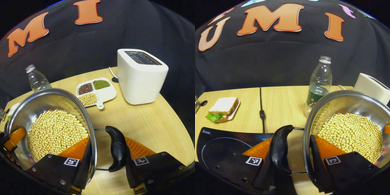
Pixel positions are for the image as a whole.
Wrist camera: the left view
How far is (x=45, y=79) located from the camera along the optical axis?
23.6cm

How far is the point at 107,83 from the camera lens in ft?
1.240

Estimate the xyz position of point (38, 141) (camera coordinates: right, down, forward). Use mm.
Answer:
(-156, 125, 157)

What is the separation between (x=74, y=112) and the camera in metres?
0.199

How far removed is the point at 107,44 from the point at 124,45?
114mm

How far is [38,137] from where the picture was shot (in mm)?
168

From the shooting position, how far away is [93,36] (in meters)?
0.390

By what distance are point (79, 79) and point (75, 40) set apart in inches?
10.91

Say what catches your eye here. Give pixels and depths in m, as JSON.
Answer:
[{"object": "white toaster", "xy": [141, 76], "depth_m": 0.183}, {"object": "pot", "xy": [39, 103], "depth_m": 0.203}]

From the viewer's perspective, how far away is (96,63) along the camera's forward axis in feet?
1.748

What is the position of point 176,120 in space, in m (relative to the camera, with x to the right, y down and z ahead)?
(0.262, 0.086, 0.188)

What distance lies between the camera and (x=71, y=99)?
0.531 feet

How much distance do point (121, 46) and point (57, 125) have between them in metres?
0.586

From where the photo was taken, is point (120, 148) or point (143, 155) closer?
point (143, 155)

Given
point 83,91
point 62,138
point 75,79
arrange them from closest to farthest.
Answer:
1. point 62,138
2. point 83,91
3. point 75,79

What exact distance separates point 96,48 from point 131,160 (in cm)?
57.8

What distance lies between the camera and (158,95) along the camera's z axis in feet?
0.927

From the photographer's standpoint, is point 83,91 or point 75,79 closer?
point 83,91
